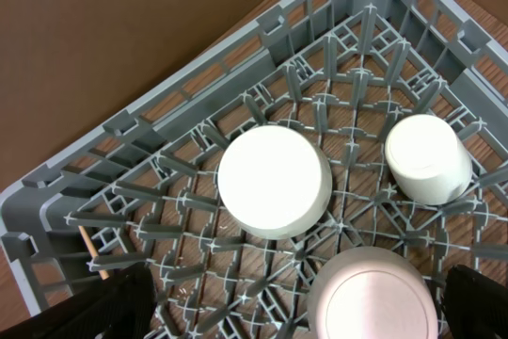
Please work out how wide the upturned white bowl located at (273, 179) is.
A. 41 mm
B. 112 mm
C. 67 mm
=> B. 112 mm
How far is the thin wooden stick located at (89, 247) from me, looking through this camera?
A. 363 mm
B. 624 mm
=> A. 363 mm
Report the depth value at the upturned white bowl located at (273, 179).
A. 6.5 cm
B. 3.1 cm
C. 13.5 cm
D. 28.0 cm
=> D. 28.0 cm
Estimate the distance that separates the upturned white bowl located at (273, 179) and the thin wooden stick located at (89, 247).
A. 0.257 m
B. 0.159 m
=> A. 0.257 m
